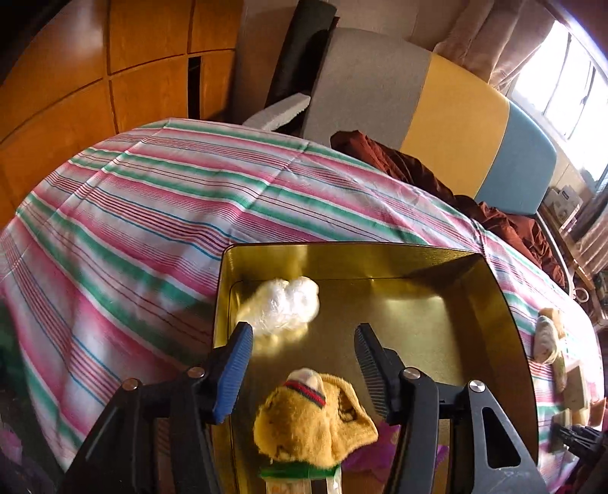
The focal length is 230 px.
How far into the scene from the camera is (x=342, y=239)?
0.260 m

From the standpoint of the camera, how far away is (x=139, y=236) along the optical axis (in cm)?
21.8

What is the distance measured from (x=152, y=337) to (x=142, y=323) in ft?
0.058

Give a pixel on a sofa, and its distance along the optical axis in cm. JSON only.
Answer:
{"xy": [437, 114], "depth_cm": 60.3}

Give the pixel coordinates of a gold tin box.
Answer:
(505, 327)

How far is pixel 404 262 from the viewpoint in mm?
217

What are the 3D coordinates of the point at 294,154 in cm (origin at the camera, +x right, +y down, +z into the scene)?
(-1.3, -18.5, 35.6)

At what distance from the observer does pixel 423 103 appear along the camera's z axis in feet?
1.966

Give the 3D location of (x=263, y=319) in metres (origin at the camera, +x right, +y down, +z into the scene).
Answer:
(-0.028, 0.038, 0.163)

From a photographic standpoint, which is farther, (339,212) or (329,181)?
(329,181)

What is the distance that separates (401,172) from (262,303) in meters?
0.420

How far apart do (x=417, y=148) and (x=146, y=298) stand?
91.2 centimetres

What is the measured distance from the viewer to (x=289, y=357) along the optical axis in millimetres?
173

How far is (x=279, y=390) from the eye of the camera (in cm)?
11.8

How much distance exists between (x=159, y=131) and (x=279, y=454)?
1.868 ft

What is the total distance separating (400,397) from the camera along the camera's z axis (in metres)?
0.066

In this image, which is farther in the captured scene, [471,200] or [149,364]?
[471,200]

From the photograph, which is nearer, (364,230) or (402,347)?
(402,347)

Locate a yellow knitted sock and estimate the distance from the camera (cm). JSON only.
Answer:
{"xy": [315, 418], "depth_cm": 10.5}

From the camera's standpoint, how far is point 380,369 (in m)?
0.078
